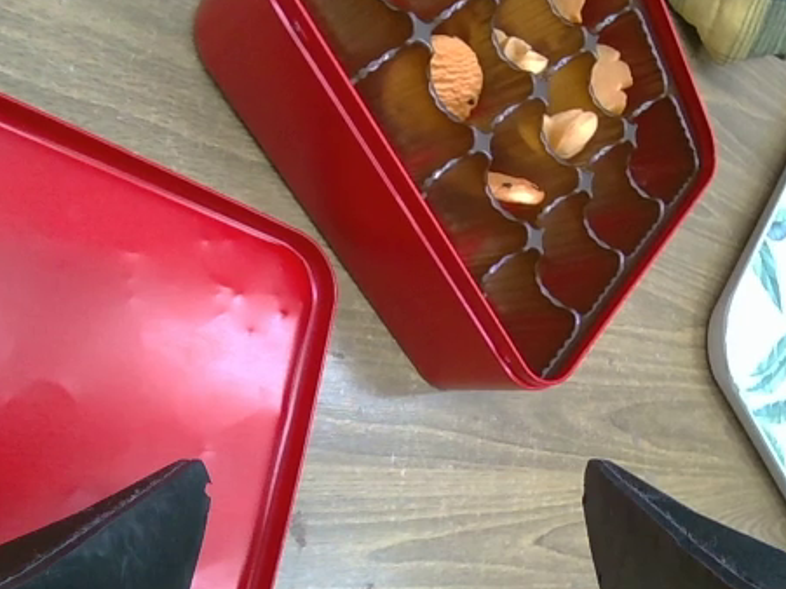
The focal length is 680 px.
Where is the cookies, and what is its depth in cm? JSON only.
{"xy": [455, 74], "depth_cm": 26.1}
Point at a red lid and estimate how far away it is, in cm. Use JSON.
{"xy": [32, 347], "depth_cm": 20.6}
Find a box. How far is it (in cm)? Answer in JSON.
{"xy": [380, 243], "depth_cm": 24.9}
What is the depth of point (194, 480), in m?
0.14
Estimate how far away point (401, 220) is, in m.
0.23
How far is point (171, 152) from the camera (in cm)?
23.4
